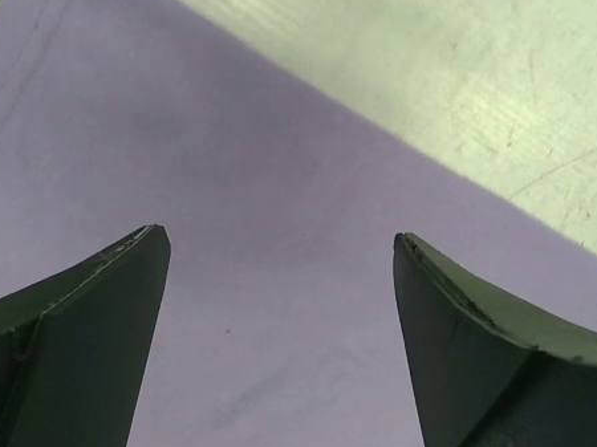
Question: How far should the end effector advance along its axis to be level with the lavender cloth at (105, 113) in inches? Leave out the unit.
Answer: 2.5

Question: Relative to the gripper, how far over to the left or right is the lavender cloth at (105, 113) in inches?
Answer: left 2.7

